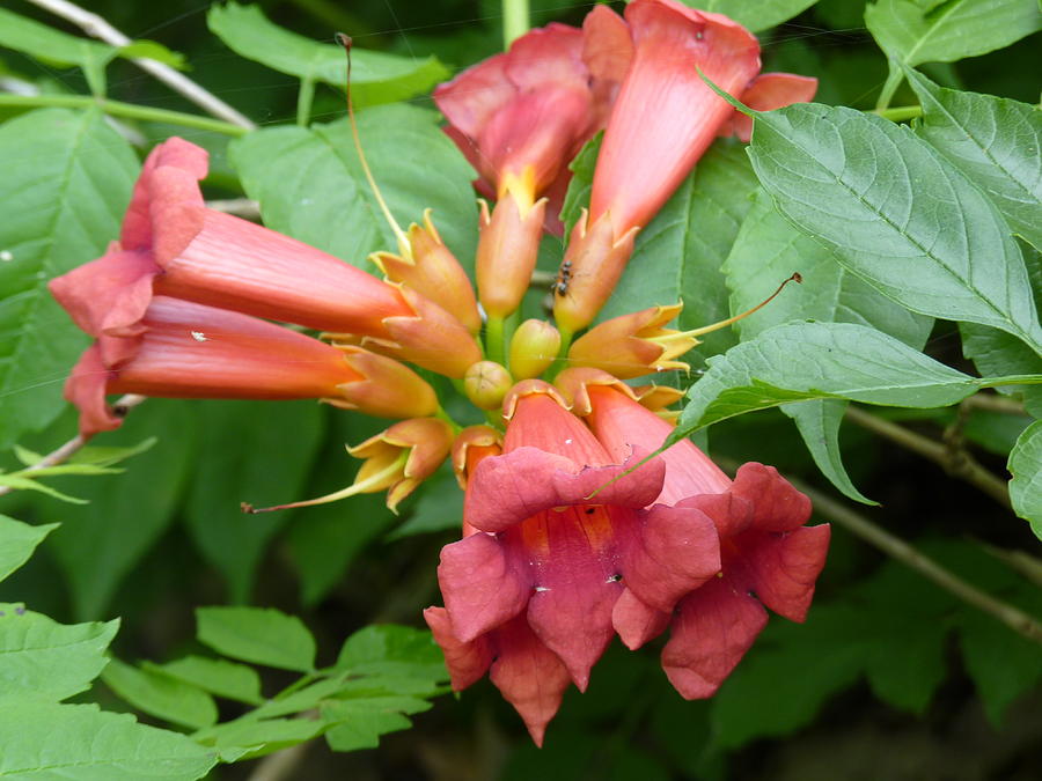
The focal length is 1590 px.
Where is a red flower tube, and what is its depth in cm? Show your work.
Position in the image: (235, 366)
Endpoints: (82, 359), (426, 383)
Span in pixels = sqrt((426 - 82)**2 + (383 - 359)**2) = 345 px
Physical span ~ 6.6 cm
Depth = focal length * physical span / span in pixels = 1590 * 6.6 / 345 = 30.4 cm
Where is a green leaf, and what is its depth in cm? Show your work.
Position in the image: (808, 300)
Endpoints: (760, 193), (873, 503)
Span in pixels = sqrt((873 - 760)**2 + (503 - 193)**2) = 330 px
Physical span ~ 5.9 cm
Depth = focal length * physical span / span in pixels = 1590 * 5.9 / 330 = 28.4 cm
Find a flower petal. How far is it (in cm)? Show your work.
Position in the image: (551, 486)
Endpoints: (468, 493), (662, 477)
Span in pixels = sqrt((662 - 468)**2 + (493 - 477)**2) = 195 px
Physical span ~ 3.1 cm
Depth = focal length * physical span / span in pixels = 1590 * 3.1 / 195 = 25.3 cm
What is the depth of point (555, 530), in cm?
27.5
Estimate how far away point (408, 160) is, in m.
0.34
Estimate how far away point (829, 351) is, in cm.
24.1
